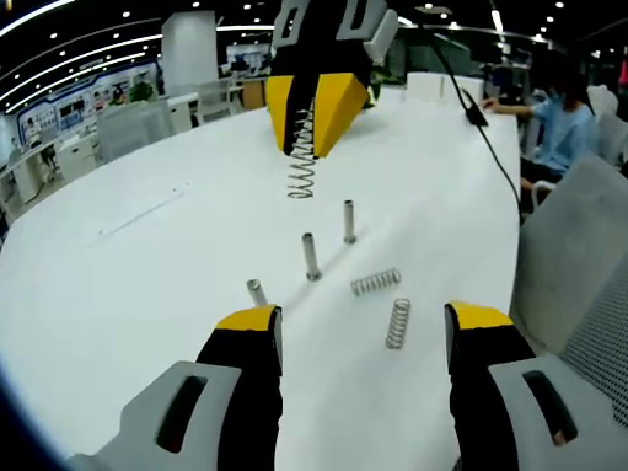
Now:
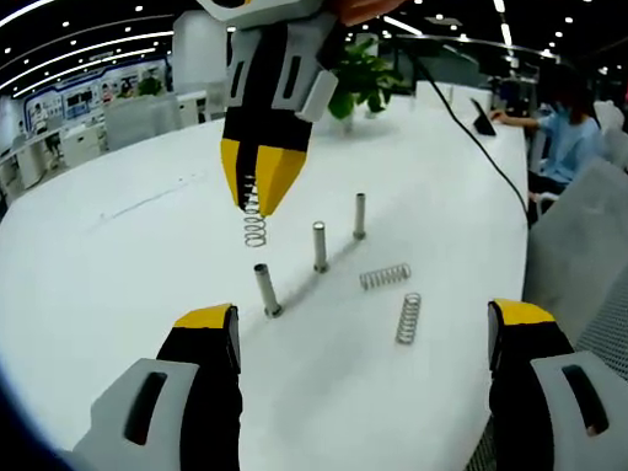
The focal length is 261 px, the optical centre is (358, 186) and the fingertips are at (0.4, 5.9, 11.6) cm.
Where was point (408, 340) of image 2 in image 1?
[397, 345]
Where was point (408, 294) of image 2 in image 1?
[398, 299]
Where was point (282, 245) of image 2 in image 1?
[274, 257]
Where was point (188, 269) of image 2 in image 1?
[188, 283]
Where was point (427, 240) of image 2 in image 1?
[417, 242]
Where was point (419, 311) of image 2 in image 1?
[408, 316]
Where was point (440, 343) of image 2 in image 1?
[429, 348]
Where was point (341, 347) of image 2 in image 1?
[333, 353]
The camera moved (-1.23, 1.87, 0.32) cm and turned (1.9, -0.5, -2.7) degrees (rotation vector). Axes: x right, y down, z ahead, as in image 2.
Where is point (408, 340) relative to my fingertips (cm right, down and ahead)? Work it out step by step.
In image 1: (397, 345)
Lens distortion: too large to triangulate
Depth ≈ 19.2 cm
Right of the camera ≈ 4.2 cm
Down from the camera ≈ 13.0 cm
From the fingertips = (right, down, depth) - fingertips = (4.2, 13.0, 19.2) - (0.4, 5.9, 11.6) = (3.8, 7.1, 7.6) cm
Between the fingers? no
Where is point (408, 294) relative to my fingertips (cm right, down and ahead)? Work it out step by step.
In image 1: (398, 299)
Lens distortion: too large to triangulate
Depth ≈ 23.8 cm
Right of the camera ≈ 4.9 cm
Down from the camera ≈ 10.6 cm
From the fingertips = (right, down, depth) - fingertips = (4.9, 10.6, 23.8) - (0.4, 5.9, 11.6) = (4.5, 4.7, 12.2) cm
Between the fingers? no
